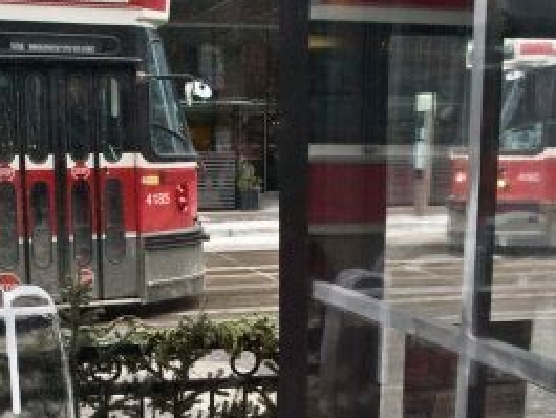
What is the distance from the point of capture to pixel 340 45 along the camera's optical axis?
6.49 ft

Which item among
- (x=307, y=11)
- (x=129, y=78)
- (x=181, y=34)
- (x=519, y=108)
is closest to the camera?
(x=307, y=11)

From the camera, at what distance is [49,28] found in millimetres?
6756

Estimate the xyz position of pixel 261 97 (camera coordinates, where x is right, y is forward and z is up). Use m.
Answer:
(-0.48, 20.34, 2.95)

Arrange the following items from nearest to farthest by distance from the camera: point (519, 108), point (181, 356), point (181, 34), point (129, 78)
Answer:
point (519, 108)
point (181, 356)
point (129, 78)
point (181, 34)

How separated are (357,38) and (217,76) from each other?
61.4 feet

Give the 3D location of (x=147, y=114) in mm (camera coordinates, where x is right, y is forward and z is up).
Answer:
(-1285, 7390, 929)

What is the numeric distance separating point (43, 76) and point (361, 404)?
557 centimetres

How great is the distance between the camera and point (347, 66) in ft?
6.51

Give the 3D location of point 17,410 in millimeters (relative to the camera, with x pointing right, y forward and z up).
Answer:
(-754, 2121, -585)

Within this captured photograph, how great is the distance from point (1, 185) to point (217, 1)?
41.9 feet

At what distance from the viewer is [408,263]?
7.50ft

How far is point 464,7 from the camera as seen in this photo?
1929 millimetres

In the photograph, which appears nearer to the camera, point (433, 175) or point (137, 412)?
point (433, 175)

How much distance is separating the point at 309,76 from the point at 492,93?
47cm

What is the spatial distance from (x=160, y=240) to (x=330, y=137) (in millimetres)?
5820

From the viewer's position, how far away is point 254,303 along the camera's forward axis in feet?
30.7

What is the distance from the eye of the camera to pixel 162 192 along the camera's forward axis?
754 cm

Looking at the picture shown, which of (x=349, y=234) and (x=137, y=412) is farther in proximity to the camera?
(x=137, y=412)

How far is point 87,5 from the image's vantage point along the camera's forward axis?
6872 millimetres

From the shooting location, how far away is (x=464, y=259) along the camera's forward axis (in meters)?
2.05

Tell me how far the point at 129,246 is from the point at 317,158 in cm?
569
